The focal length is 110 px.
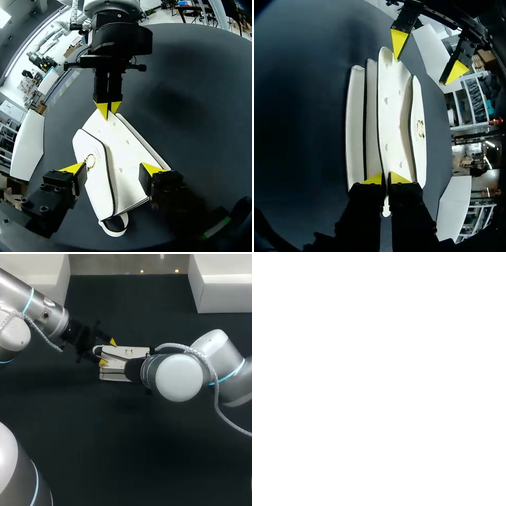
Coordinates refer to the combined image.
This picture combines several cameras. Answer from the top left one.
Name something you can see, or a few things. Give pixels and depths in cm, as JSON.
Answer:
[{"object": "bag", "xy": [117, 158], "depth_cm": 16.3}, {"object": "gold clasp", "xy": [90, 160], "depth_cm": 18.6}]

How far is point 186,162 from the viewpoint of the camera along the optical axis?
0.518 feet

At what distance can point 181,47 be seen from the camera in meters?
0.274

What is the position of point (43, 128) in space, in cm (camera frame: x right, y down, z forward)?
(-53.4, 2.0, 57.8)

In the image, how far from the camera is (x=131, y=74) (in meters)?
0.334

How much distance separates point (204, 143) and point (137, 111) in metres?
0.163

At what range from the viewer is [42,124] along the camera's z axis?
0.606 metres

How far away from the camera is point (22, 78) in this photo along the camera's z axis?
3182 millimetres

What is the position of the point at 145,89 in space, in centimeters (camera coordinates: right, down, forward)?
(5.1, -9.2, 27.5)

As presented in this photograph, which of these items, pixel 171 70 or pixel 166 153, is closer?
pixel 166 153

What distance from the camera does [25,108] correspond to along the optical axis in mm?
3738

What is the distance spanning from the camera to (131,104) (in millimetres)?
277

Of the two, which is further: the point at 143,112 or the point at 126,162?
the point at 143,112

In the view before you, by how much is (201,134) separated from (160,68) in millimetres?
215

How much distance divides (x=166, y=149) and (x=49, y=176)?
0.179 m

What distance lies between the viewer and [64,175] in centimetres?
7.3

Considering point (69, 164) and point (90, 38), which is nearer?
point (90, 38)

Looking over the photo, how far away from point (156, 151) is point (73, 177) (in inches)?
6.03
